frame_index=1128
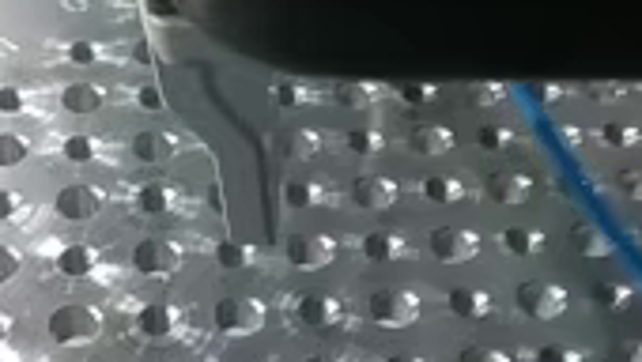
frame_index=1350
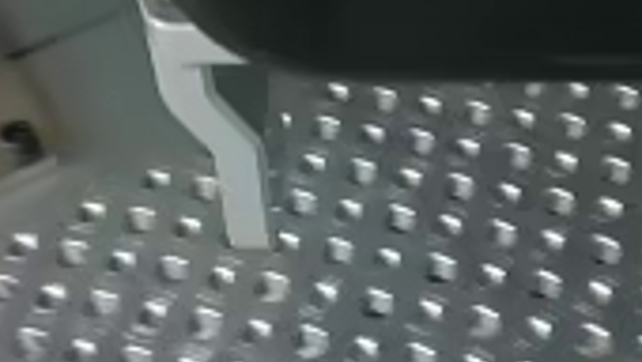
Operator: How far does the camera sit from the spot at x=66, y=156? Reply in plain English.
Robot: About 33.8 cm.
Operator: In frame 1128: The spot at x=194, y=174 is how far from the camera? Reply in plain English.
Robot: Its depth is about 22.9 cm.
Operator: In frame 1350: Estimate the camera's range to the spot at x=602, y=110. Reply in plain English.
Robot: Close to 33.4 cm.
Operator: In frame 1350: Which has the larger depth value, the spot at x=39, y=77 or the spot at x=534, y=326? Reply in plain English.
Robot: The spot at x=39, y=77 is the farther one.
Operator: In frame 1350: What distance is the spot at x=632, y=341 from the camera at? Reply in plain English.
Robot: The spot at x=632, y=341 sits about 28.7 cm away.
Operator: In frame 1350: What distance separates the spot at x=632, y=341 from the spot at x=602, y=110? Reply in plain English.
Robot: Around 7.7 cm.
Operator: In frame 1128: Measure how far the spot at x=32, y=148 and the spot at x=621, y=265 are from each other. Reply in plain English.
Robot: Just about 11.8 cm.
